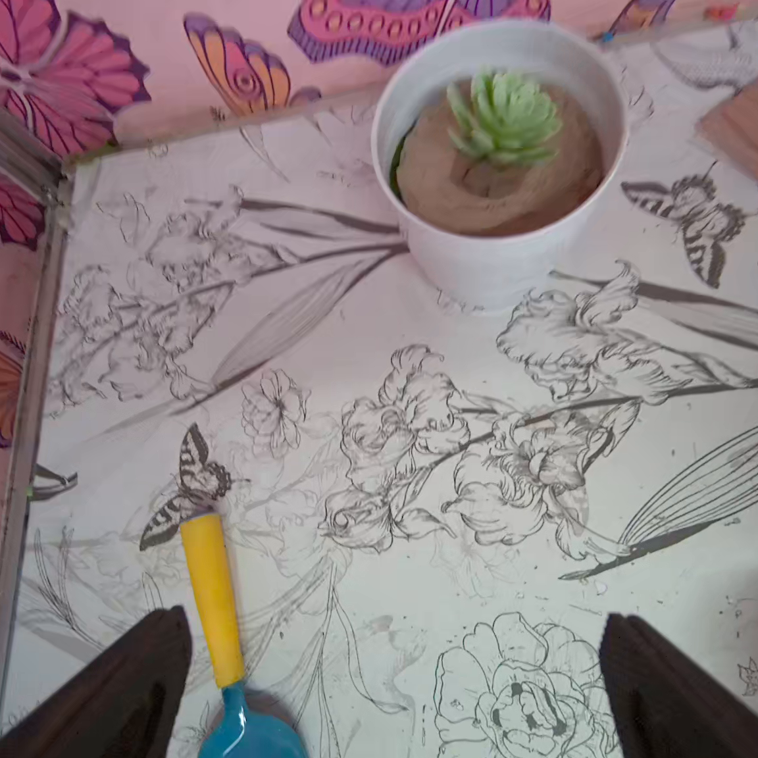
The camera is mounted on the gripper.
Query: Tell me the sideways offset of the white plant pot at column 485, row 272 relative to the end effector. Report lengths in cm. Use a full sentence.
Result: The arm's lateral step to align the jaws with the white plant pot at column 485, row 272 is 4.7 centimeters right.
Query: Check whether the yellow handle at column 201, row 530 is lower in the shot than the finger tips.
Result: No.
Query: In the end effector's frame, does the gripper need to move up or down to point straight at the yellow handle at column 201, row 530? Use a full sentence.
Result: For pointing at the yellow handle at column 201, row 530, the required vertical shift in the gripper frame is down.
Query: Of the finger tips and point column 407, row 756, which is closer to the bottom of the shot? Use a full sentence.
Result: Point column 407, row 756 is closer to the bottom edge than the finger tips.
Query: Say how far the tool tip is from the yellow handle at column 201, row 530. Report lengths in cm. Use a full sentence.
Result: The Euclidean distance from the gripper fingertips to the yellow handle is 24.9 centimeters.
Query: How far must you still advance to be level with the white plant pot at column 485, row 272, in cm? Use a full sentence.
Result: Only counting the approach direction, the white plant pot at column 485, row 272 is forward of the fingertip plane by 18.4 centimeters.
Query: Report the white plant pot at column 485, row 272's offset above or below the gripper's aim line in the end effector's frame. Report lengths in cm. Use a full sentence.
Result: The up/down offset of the white plant pot at column 485, row 272 from the tool axis, in the tool frame, is 3.0 centimeters up.
